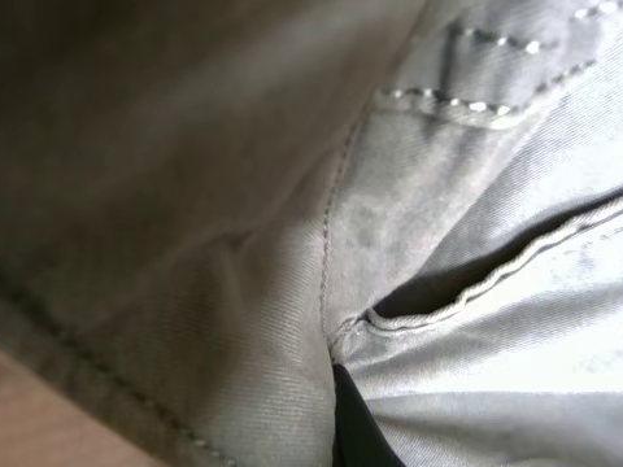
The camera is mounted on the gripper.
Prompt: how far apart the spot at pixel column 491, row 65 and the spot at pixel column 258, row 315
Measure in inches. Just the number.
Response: 3.0

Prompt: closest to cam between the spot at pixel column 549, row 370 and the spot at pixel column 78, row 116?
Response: spot at pixel column 78, row 116

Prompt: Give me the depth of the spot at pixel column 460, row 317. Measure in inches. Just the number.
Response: 4.6

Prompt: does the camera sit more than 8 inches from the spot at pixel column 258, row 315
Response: no

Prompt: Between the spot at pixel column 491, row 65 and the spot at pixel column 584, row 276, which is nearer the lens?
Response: spot at pixel column 491, row 65

